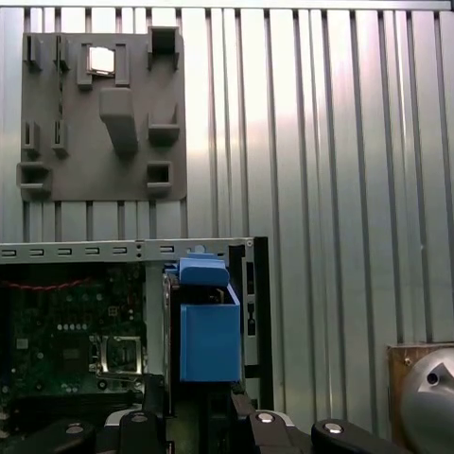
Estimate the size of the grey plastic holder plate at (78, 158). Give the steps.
Physical size ≈ 21.3 cm
Edge pixels: (100, 34), (102, 200)
Size in the image = √((102 - 100)² + (200 - 34)²) = 166 px
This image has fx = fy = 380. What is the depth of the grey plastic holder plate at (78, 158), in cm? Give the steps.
Distance = focal length × physical size / size in the image = 380 × 21.3 / 166 = 48.8 cm
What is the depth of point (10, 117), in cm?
47.1
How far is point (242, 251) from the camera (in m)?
0.309
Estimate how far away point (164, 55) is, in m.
0.481
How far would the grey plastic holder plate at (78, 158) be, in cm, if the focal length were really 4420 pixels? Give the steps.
Distance = focal length × physical size / size in the image = 4420 × 21.3 / 166 = 567.1 cm
